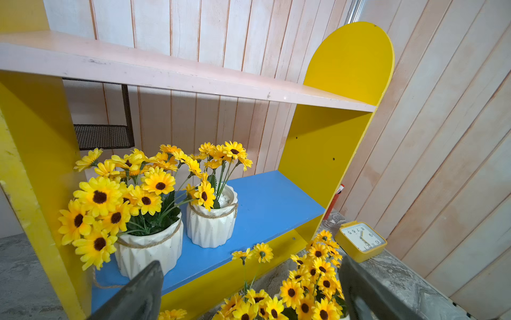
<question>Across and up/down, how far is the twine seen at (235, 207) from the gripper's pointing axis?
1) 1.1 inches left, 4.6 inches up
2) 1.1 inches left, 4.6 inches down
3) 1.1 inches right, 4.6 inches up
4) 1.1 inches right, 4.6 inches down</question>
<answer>2</answer>
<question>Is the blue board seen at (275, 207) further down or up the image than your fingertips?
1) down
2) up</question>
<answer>2</answer>
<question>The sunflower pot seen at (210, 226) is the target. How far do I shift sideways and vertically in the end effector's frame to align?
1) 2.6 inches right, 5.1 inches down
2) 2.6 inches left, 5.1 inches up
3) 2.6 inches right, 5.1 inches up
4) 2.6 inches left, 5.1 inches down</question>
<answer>4</answer>
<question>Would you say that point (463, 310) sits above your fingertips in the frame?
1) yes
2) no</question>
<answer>2</answer>
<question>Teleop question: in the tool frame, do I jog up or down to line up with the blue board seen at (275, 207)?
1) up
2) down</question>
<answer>2</answer>
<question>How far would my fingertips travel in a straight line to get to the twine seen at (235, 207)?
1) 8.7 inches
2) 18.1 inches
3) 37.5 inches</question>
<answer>1</answer>
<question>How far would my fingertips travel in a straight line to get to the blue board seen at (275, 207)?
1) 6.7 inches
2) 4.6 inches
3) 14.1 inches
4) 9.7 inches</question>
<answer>3</answer>
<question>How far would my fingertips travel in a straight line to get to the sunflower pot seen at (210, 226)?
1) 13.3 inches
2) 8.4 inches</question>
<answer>2</answer>
